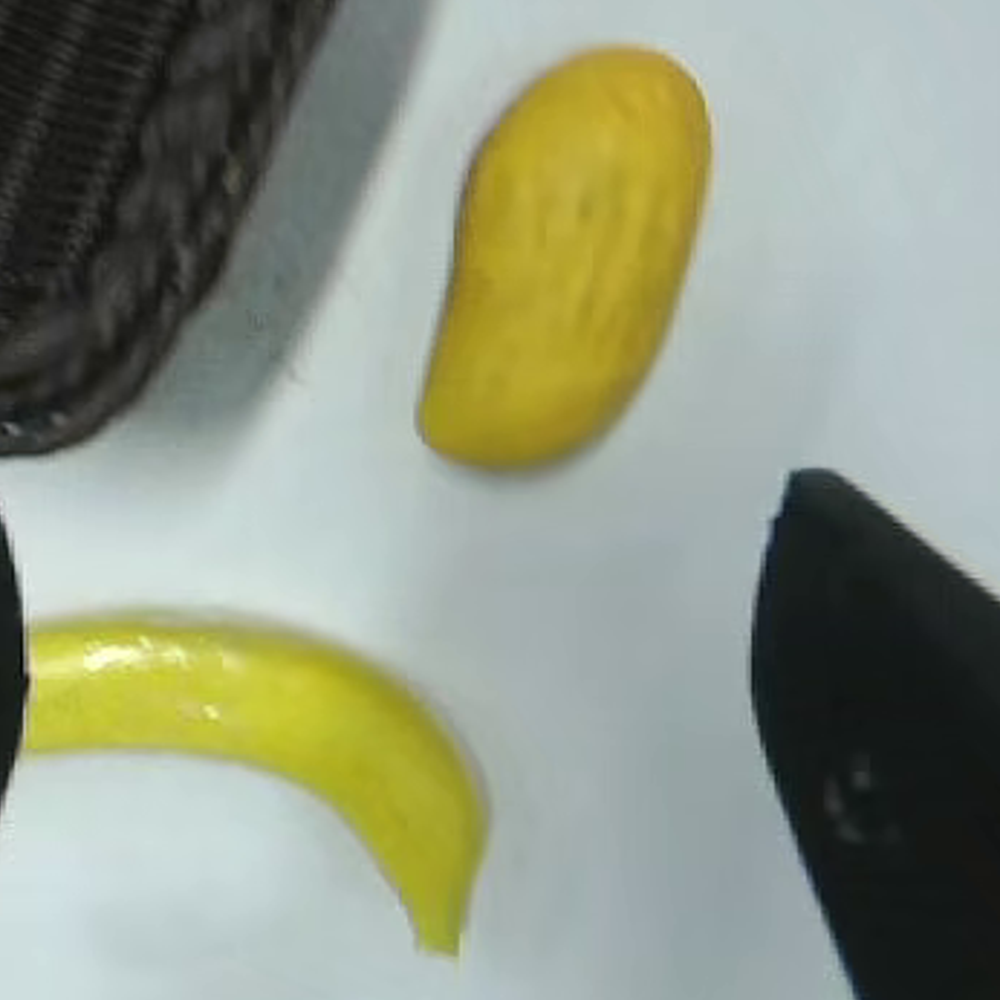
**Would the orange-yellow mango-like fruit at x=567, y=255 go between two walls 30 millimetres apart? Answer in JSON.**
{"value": false}

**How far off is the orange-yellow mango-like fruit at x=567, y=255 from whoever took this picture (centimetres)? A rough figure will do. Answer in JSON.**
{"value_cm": 33}

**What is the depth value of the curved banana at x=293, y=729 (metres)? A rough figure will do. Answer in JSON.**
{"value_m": 0.34}

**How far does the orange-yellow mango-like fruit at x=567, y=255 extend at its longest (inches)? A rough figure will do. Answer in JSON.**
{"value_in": 4}

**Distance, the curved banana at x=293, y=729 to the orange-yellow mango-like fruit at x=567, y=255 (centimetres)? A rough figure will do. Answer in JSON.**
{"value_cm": 13}

